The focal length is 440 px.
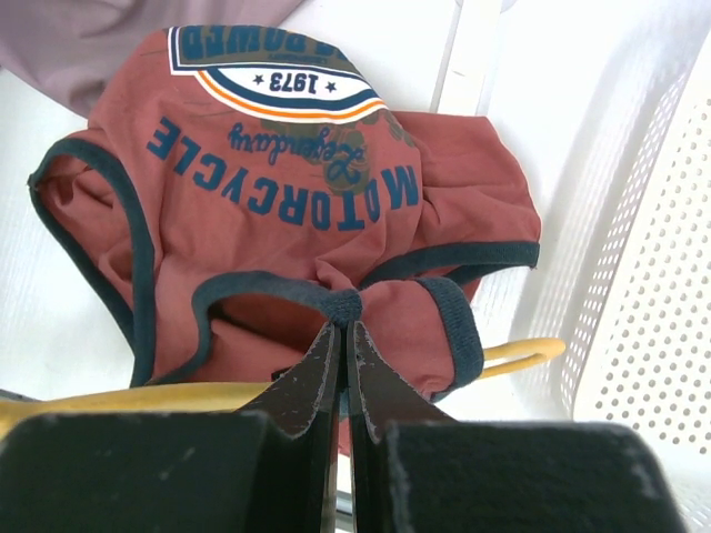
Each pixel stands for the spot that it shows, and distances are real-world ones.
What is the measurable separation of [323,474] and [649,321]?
373mm

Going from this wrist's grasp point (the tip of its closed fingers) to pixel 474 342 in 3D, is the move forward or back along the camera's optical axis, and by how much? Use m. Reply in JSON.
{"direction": "forward", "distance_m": 0.025}

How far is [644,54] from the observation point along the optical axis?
345mm

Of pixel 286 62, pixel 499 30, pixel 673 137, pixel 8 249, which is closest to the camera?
pixel 673 137

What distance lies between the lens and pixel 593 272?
343 millimetres

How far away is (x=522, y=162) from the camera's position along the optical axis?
13.75 inches

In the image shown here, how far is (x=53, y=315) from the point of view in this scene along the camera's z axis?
0.372 m

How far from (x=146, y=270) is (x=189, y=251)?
0.038 m

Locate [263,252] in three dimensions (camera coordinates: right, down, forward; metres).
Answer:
(-0.068, -0.013, 0.324)

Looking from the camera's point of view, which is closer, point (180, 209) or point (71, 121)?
point (180, 209)

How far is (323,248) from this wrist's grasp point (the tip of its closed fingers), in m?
0.166

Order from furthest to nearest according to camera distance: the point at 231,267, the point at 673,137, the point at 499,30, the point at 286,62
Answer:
the point at 499,30
the point at 231,267
the point at 286,62
the point at 673,137

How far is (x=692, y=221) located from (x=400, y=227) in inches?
9.34

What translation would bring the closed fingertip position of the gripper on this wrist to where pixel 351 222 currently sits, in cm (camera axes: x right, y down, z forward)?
(0.1, -5.3, 15.3)

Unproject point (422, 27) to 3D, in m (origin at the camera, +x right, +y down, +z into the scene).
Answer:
(0.055, -0.199, 0.354)

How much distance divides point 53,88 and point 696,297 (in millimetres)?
498

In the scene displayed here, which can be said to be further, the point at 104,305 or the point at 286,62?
the point at 104,305

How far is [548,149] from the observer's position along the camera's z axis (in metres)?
0.348

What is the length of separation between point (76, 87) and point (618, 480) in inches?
14.82

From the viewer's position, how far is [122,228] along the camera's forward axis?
0.338 meters

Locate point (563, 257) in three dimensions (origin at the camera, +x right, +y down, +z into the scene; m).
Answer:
(0.167, -0.010, 0.347)

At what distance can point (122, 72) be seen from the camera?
11.90 inches

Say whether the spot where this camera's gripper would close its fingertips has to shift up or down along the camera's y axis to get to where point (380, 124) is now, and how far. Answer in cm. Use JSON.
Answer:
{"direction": "up", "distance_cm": 11.8}

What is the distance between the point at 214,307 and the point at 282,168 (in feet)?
0.377

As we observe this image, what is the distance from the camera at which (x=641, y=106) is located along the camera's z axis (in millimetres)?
345

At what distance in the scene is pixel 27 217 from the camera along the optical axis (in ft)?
1.225

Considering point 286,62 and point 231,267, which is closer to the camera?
point 286,62
